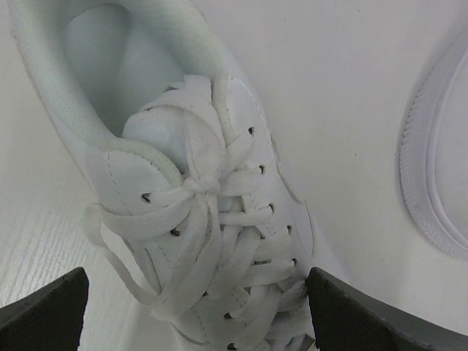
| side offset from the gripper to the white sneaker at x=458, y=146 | Right by 14 centimeters |
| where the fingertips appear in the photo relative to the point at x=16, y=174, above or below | Below |
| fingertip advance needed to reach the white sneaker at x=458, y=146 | 8 centimeters |
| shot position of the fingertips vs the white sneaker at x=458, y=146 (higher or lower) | Lower |
